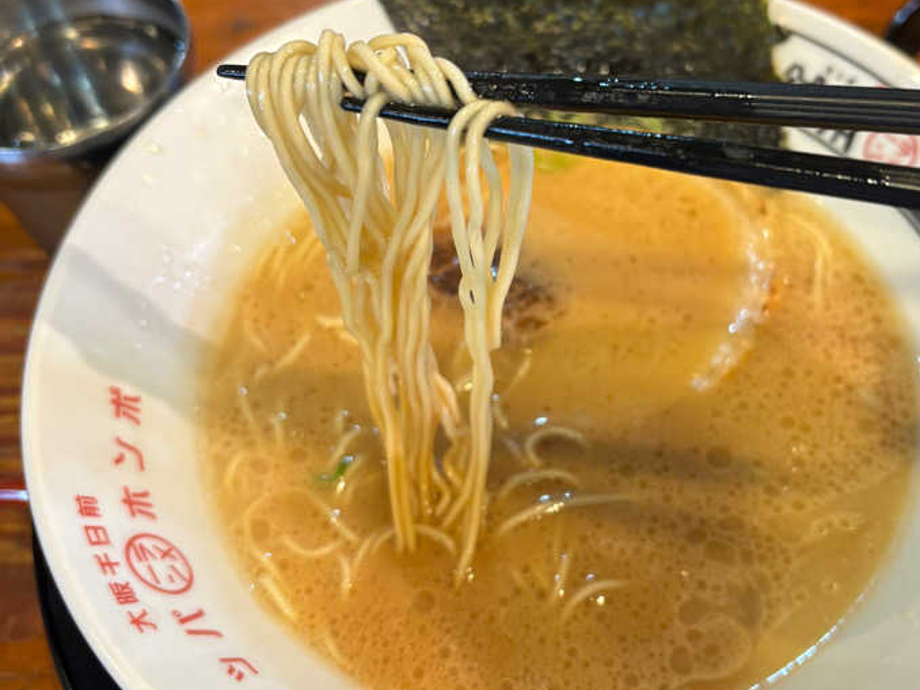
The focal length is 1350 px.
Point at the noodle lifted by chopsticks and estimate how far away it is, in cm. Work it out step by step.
Pixel: (399, 248)
Opposite edges: (361, 44), (464, 570)
Apparent span = sqrt((464 - 361)^2 + (570 - 44)^2) = 536 px
Physical span: about 10.1 cm
Depth = focal length * physical span / apparent span = 1350 * 10.1 / 536 = 25.4 cm
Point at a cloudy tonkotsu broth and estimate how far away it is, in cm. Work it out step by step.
Pixel: (600, 462)
Opposite edges: (235, 537), (912, 387)
Apparent span = sqrt((912 - 235)^2 + (537 - 387)^2) = 693 px
Physical span: about 15.4 cm
Depth = focal length * physical span / apparent span = 1350 * 15.4 / 693 = 30.0 cm
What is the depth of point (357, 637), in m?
0.27
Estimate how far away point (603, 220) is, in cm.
34.8
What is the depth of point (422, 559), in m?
0.29
